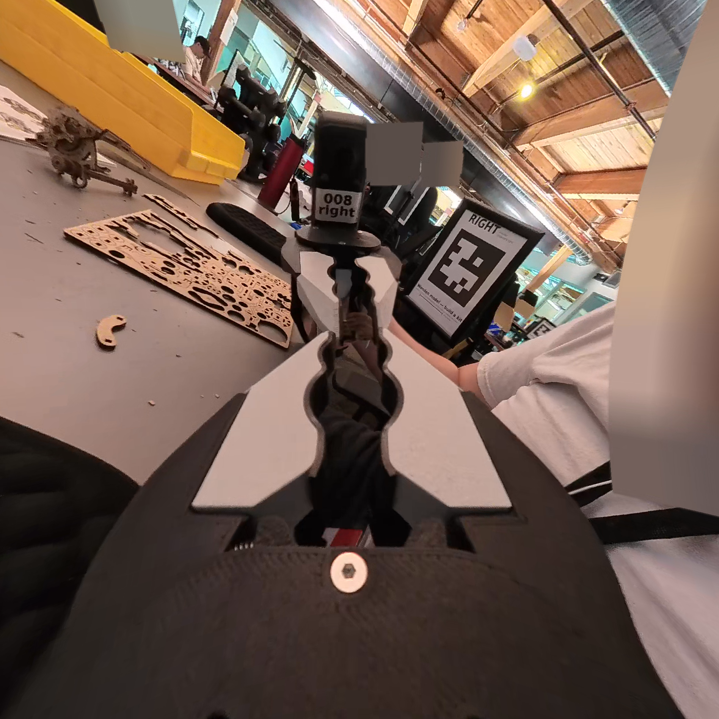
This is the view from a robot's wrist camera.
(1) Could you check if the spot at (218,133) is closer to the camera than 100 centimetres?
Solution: yep
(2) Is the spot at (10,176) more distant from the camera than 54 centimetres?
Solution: nope
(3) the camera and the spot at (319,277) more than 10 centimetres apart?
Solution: yep
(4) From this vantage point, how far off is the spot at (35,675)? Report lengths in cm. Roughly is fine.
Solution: 7
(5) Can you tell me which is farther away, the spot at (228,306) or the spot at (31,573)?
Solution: spot at (228,306)
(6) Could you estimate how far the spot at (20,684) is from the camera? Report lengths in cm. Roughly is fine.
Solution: 7
